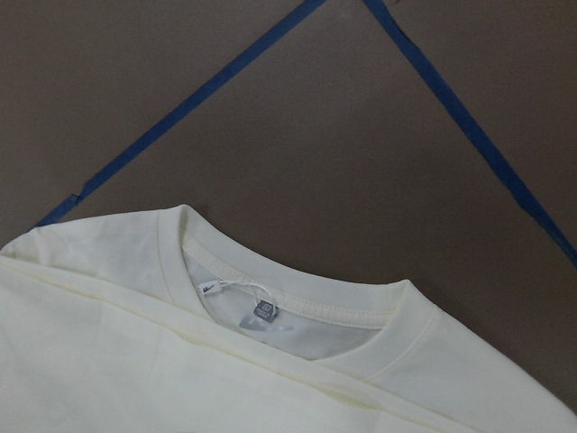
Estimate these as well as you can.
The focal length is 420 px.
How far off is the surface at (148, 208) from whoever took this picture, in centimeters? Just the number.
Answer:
31.6
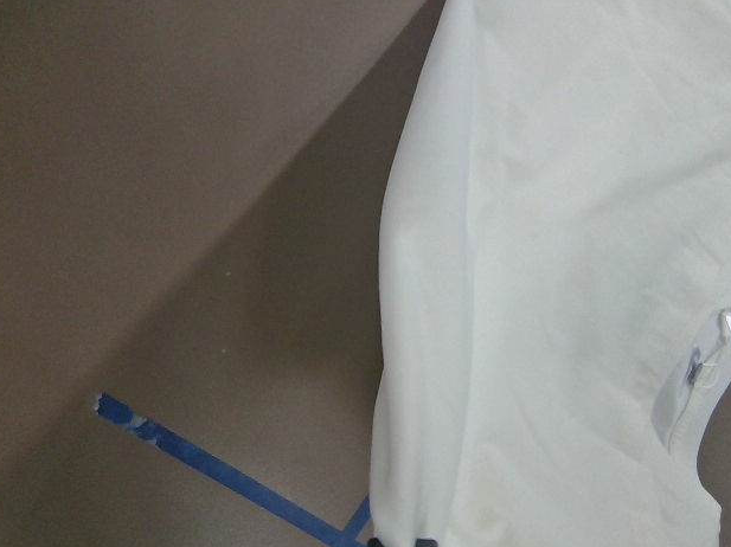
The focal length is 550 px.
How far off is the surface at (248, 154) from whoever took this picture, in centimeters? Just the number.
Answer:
27.5
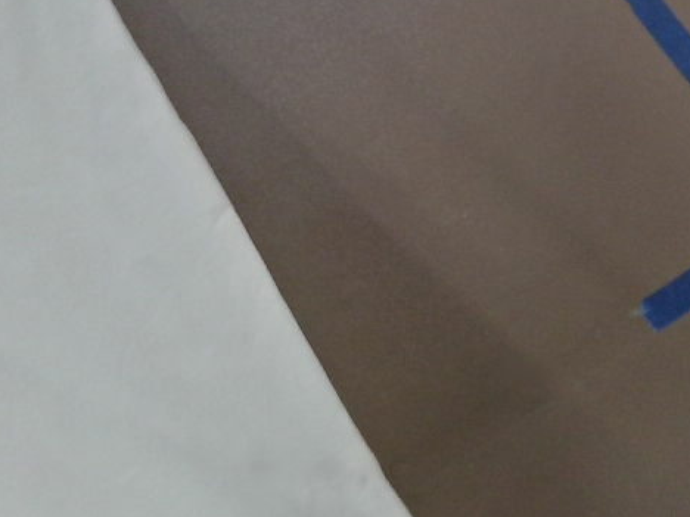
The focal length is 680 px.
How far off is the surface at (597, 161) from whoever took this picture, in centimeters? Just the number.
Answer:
21.1
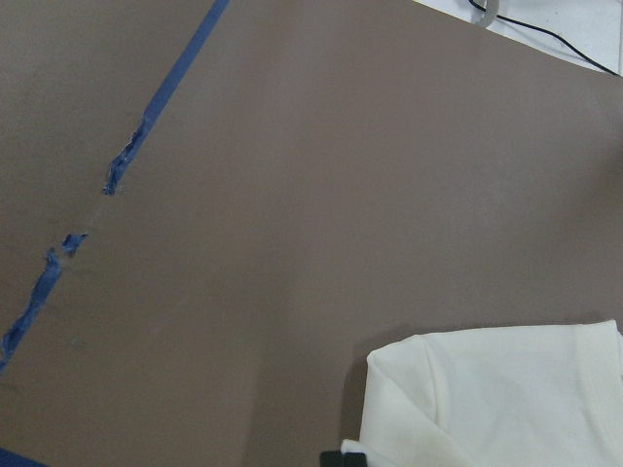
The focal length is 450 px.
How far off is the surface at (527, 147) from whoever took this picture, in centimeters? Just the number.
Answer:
33.9
